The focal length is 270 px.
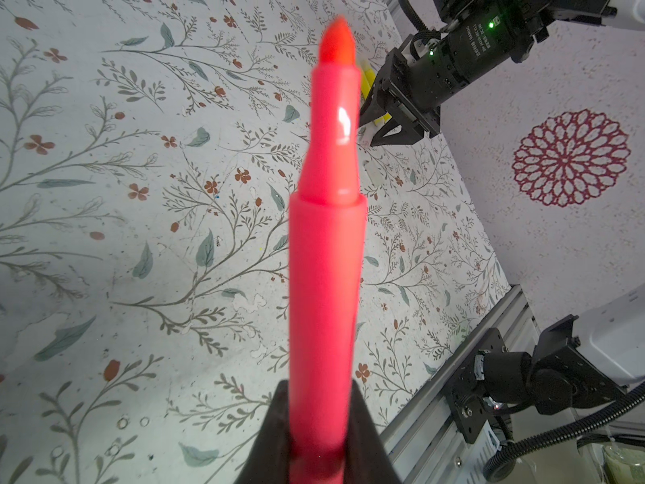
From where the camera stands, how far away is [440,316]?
40.7cm

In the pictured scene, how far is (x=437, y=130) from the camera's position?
14.28 inches

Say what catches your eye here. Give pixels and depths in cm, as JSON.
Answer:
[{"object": "pink-red pen", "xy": [328, 251], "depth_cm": 5.0}]

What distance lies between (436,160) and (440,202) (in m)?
0.104

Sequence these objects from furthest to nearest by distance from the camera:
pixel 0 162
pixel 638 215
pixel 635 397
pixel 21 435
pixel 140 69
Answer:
pixel 638 215, pixel 635 397, pixel 140 69, pixel 0 162, pixel 21 435

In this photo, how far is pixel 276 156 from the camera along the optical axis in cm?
30.8

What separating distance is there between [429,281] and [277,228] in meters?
0.260

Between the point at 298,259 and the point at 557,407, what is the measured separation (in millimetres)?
429

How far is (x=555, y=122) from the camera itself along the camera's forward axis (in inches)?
21.27

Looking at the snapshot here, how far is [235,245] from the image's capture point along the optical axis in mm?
246

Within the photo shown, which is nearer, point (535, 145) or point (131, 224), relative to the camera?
point (131, 224)

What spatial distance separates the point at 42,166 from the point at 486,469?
54.0 cm

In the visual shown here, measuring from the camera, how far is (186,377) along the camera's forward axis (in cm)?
19.4

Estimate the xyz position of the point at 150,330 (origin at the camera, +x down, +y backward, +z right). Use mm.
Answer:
(58, -190, -121)

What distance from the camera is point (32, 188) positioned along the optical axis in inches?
6.85

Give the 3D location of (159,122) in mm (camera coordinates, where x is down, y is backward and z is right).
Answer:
(-99, -239, -145)

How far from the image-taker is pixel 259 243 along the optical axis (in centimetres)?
26.1

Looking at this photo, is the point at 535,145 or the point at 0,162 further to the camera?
the point at 535,145
